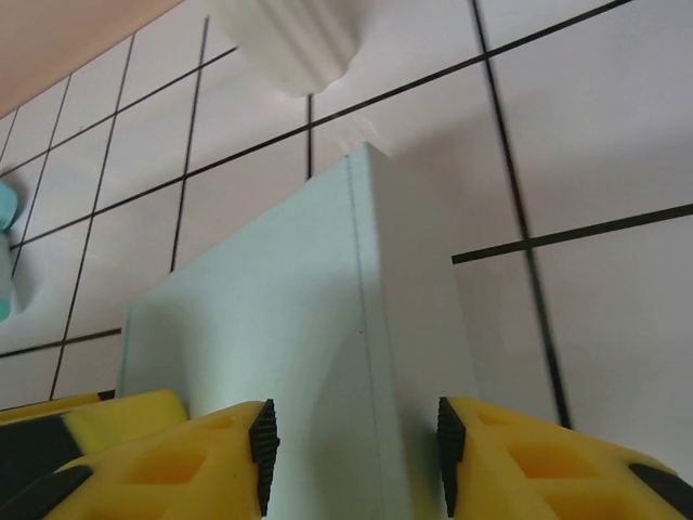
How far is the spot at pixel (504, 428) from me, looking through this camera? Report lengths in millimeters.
roughly 75 mm

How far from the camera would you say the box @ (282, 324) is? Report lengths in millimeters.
roughly 124 mm

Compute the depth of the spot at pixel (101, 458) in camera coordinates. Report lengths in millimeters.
roughly 66 mm

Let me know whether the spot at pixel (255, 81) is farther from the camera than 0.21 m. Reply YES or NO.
YES

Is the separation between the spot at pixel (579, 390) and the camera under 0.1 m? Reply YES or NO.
NO

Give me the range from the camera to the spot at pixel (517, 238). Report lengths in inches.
roughly 7 in

